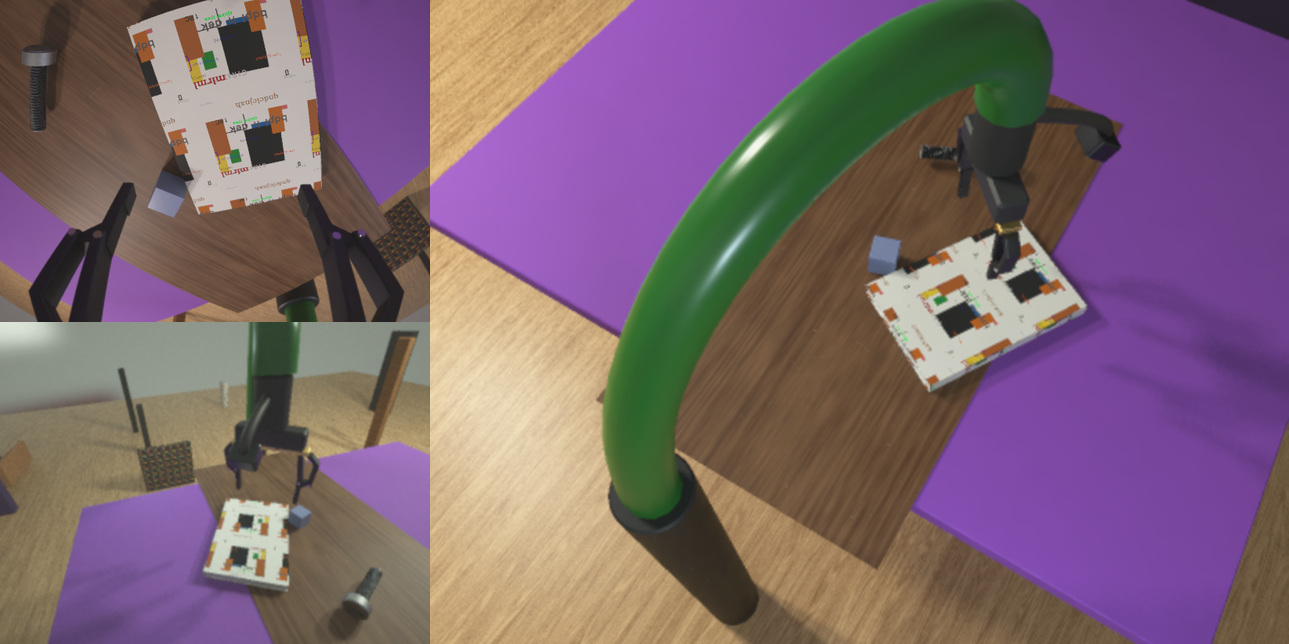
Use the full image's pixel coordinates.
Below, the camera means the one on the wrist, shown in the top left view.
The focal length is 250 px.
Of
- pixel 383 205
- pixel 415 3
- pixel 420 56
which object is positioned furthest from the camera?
pixel 383 205

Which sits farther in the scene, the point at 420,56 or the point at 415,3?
the point at 420,56

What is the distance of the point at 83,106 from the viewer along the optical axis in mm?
239

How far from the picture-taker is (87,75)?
0.727ft

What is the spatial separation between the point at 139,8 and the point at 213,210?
22.9 cm

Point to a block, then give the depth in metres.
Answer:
[167,194], 0.256 metres

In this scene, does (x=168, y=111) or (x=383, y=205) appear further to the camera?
(x=383, y=205)

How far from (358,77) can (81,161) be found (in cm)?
33.0

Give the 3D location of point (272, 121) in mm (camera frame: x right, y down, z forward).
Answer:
(55, -38, 229)

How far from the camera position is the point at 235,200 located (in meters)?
0.280

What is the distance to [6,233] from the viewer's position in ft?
1.227

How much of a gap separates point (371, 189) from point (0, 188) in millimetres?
580

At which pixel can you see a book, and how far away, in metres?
(235, 95), 0.217 metres

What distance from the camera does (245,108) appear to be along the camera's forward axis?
223 millimetres

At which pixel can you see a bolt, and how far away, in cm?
[38,81], 19.8 cm

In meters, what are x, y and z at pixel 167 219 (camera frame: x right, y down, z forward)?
(-0.063, 0.078, 0.321)

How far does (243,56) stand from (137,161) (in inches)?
6.44

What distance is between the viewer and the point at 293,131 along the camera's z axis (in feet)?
0.767

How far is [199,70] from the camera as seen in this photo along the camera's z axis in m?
0.206

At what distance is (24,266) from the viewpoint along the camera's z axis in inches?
17.28
